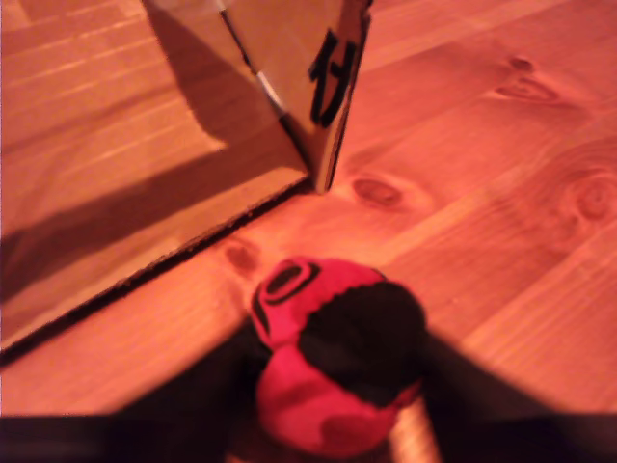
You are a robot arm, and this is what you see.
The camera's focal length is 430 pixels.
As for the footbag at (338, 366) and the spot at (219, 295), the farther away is the spot at (219, 295).
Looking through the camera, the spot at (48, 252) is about 14 cm away.
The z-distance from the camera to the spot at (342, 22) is 14 cm.
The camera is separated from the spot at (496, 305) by 17 cm.
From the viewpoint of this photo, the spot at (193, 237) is 16 cm away.
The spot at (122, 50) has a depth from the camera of 15 cm.
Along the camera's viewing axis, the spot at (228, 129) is 17 cm out.
